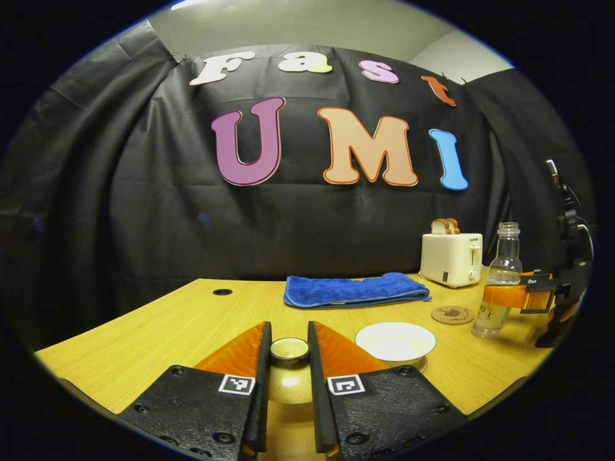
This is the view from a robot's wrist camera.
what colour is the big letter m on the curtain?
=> the big m is a light orange or peach colour.
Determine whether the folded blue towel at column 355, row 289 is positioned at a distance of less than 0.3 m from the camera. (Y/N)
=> N
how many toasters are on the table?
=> there's one toaster on the table.
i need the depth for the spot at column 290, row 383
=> ~0.090 m
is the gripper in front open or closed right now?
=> partly open, around a small cup
